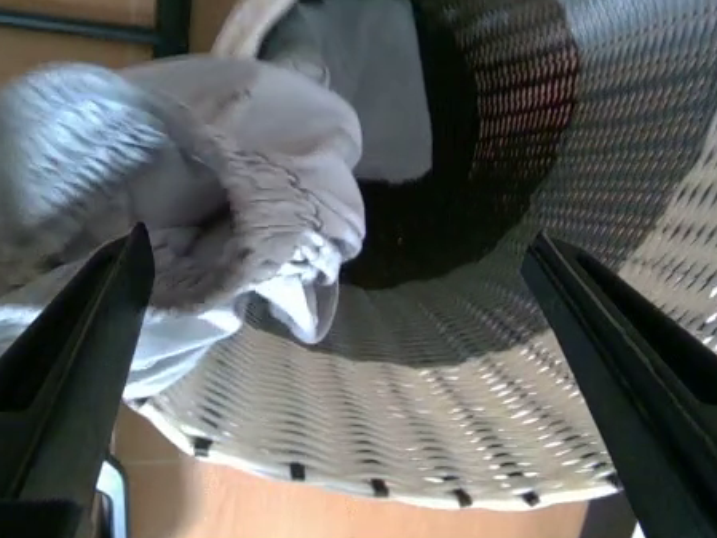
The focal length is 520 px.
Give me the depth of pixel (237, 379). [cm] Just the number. 26.8
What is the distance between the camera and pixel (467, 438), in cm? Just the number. 28.7
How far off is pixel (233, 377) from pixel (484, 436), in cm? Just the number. 14.0
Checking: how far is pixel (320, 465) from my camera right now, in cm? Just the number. 24.0
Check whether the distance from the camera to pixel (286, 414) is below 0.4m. yes
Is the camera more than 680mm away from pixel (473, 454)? no
